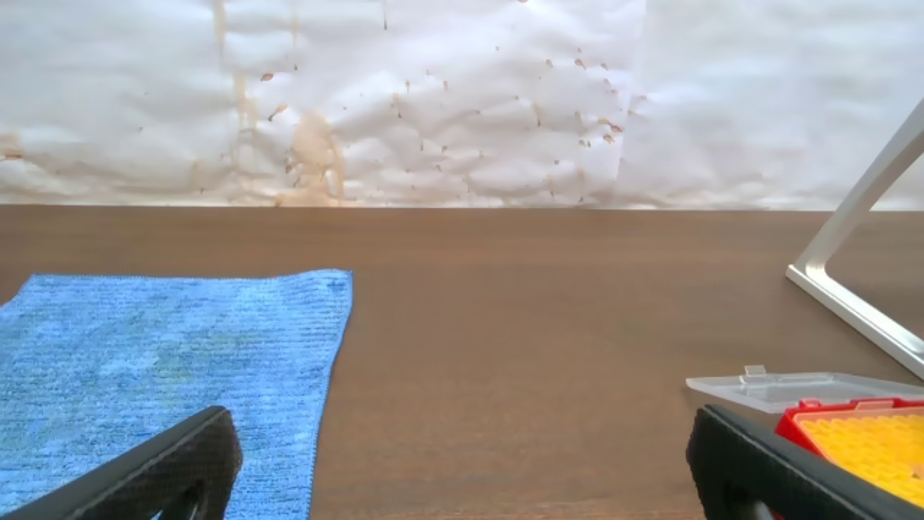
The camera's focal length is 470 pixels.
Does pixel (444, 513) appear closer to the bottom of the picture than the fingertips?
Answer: yes
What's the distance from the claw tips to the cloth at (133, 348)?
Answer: approx. 359 mm
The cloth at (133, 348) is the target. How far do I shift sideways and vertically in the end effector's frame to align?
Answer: 259 mm to the left, then 145 mm down
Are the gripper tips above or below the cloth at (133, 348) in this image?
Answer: below
